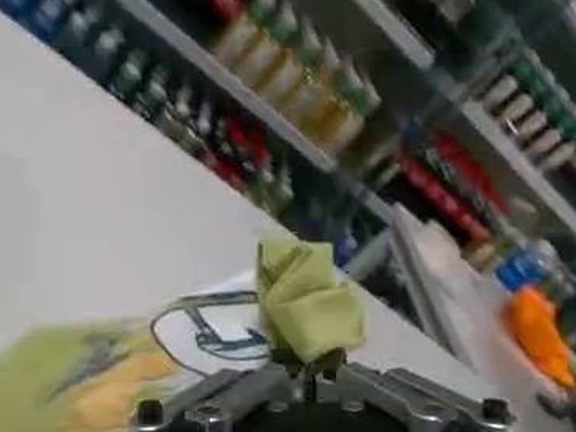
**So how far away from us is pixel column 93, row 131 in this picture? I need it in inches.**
About 18.2 inches from the camera.

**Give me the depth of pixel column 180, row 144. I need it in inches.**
About 50.6 inches.

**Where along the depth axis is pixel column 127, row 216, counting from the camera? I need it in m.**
Around 0.419 metres.

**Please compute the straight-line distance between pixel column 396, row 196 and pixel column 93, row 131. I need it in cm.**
Around 112.5 centimetres, point to point.

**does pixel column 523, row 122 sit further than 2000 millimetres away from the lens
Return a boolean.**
False

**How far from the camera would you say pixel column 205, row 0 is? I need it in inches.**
Looks like 46.4 inches.

